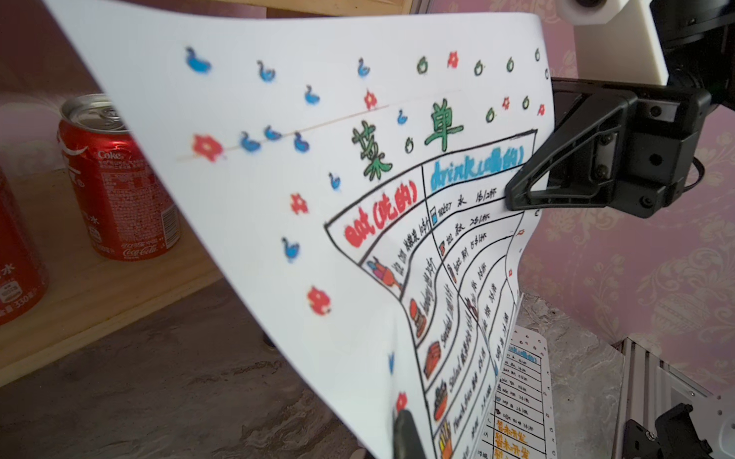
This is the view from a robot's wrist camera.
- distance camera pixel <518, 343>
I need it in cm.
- About 61.5 centimetres.
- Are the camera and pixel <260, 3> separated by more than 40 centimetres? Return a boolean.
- false
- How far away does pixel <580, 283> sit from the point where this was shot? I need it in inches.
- I'd say 28.6 inches.
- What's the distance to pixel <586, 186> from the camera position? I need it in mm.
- Somewhere near 205 millimetres.
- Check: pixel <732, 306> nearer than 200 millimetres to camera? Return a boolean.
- false
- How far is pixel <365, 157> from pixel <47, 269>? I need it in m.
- 0.304 metres
